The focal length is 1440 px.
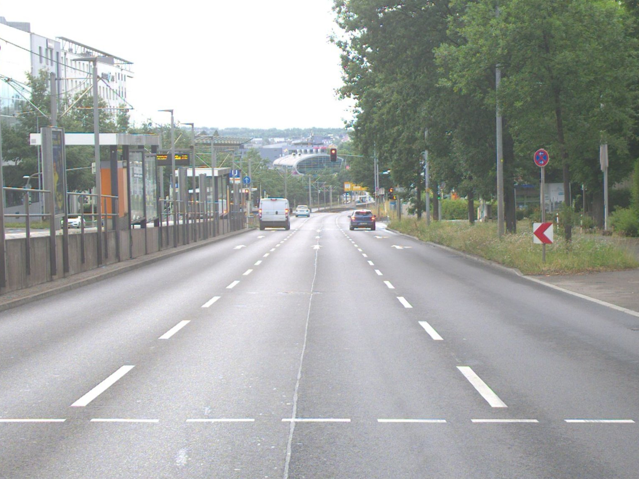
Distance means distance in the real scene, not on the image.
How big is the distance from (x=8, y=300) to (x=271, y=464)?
1489 cm

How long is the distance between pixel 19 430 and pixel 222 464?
1950 millimetres

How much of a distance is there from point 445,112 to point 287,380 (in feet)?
123

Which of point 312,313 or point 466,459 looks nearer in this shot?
point 466,459

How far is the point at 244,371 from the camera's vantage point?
548 inches

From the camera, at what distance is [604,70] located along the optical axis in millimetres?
35663

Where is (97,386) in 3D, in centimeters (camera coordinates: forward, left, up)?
(1281, 197, -130)

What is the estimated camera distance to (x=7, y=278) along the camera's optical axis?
24376 mm

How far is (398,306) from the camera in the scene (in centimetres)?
2378

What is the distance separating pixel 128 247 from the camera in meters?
38.6

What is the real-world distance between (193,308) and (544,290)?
8.18m

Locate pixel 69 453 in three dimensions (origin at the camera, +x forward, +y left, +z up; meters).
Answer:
(9.21, 1.60, -1.36)

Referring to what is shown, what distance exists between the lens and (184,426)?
10.3 m

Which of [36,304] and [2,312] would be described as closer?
[2,312]

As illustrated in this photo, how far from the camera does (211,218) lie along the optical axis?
210 feet

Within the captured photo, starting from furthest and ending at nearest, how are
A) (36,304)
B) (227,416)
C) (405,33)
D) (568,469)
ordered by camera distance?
(405,33)
(36,304)
(227,416)
(568,469)

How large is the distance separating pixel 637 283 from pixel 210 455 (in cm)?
2217

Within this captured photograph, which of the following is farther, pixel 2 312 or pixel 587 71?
pixel 587 71

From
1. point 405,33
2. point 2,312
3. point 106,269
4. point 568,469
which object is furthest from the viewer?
point 405,33

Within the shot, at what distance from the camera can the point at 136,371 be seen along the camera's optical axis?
13.9 metres

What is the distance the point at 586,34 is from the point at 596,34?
0.78 ft

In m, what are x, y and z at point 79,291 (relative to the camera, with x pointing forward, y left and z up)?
(27.64, 4.61, -0.98)

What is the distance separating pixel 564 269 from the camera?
3431 centimetres
